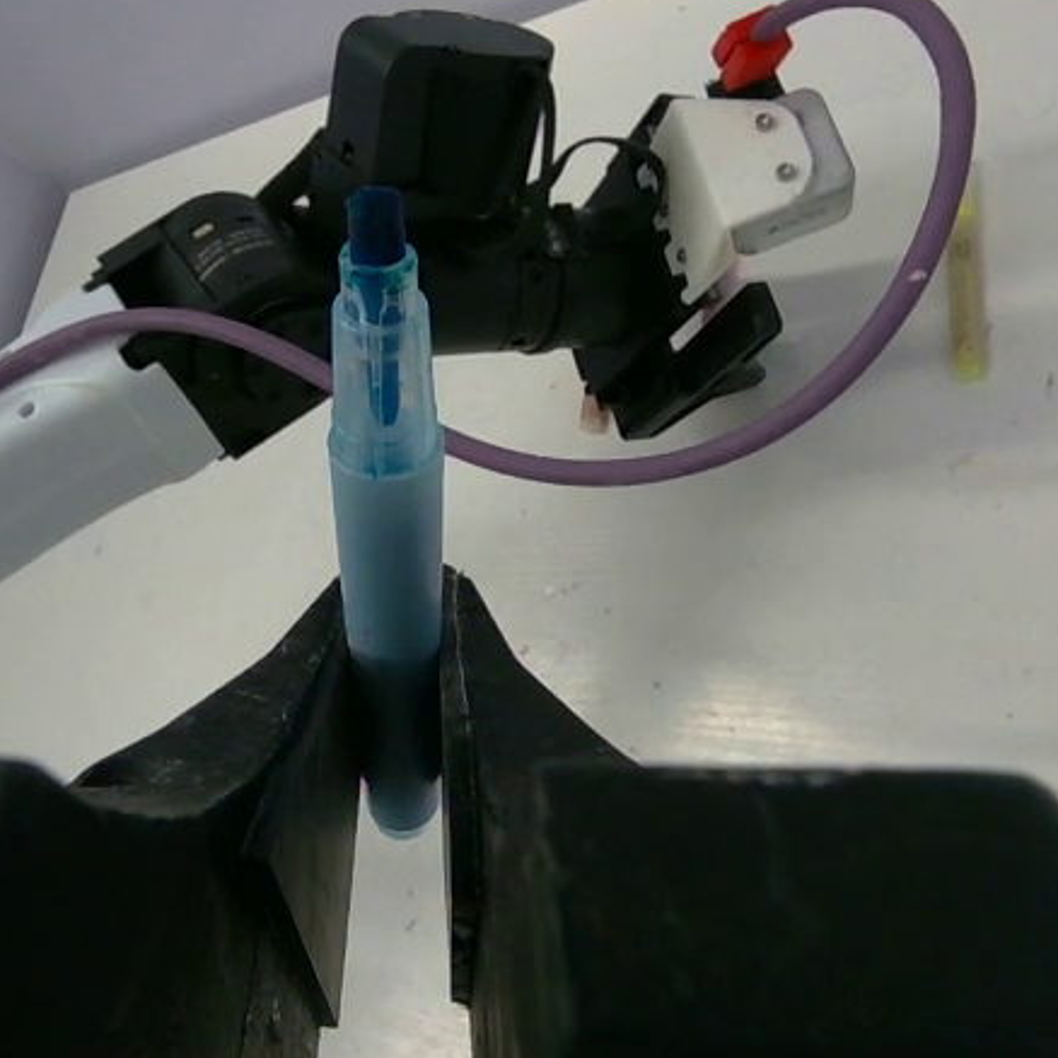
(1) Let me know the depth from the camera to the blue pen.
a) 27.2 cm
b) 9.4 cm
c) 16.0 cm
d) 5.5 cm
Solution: b)
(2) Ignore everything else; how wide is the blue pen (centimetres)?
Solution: 1.1 cm
